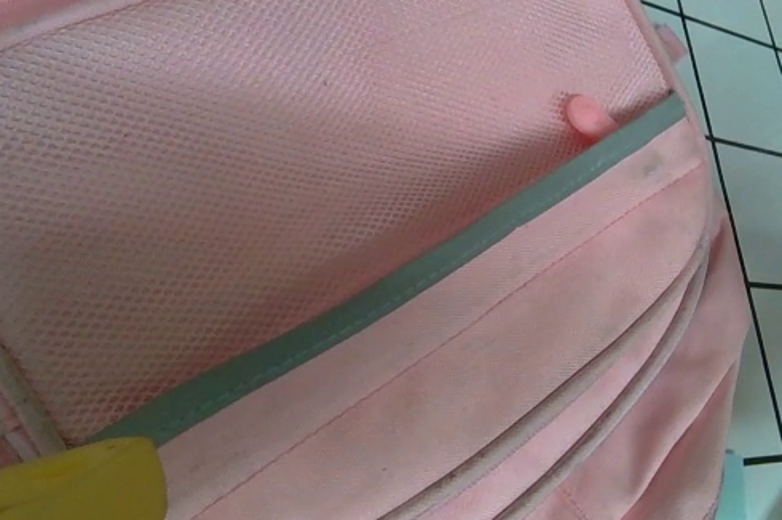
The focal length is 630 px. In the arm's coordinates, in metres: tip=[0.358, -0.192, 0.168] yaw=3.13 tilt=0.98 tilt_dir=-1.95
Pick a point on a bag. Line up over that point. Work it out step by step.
Bag: pixel (343, 214)
Spot straight below the gripper: (331, 493)
Error right in the image ≈ -0.007 m
Error up in the image ≈ 0.068 m
Image right, in the arm's axes = (cos(yaw), sin(yaw)) = (cos(3.13), sin(3.13)) = (-1.000, 0.012)
Image up, in the arm's axes = (-sin(yaw), cos(yaw)) = (-0.012, -1.000)
Move = error right · image right + error up · image up = -0.007 · (-1.000, 0.012) + 0.068 · (-0.012, -1.000) = (0.006, -0.068) m
Goal = tip + move = (0.358, -0.192) + (0.006, -0.068) = (0.364, -0.260) m
Distance to move = √(0.006² + (-0.068)²) = 0.068 m
Lined up already (within 0.02 m)? 0.068 ≥ 0.02, so no
